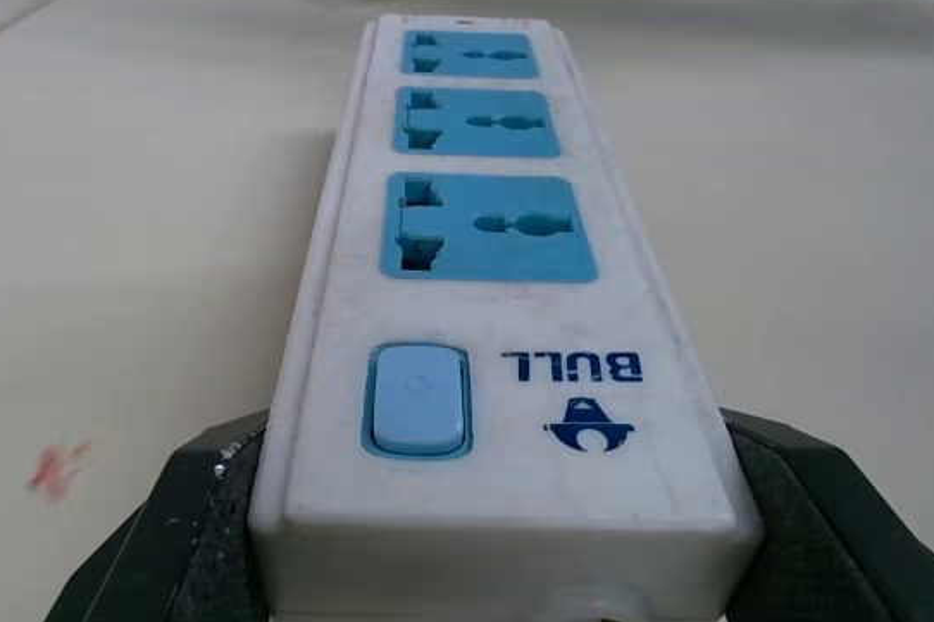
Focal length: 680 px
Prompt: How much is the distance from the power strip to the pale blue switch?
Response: 1.1 cm

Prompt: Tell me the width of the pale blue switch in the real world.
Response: 1.1 cm

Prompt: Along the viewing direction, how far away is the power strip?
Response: 8.7 cm

